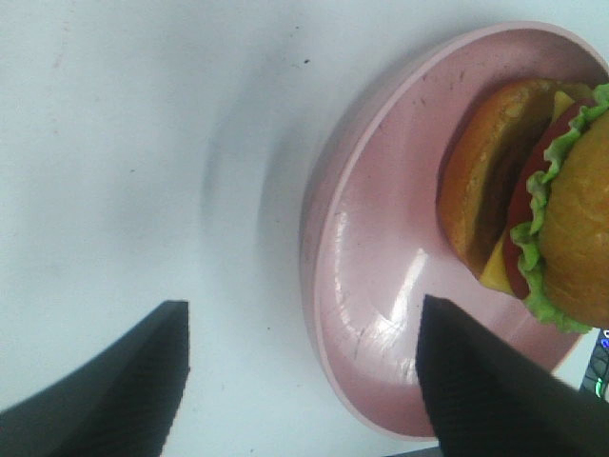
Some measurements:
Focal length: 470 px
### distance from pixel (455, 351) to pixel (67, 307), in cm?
14.4cm

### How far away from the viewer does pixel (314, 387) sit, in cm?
24.3cm

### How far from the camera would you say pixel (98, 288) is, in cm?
18.2cm

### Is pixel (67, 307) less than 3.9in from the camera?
no

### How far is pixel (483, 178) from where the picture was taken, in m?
0.209m

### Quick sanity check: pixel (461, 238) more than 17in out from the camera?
no

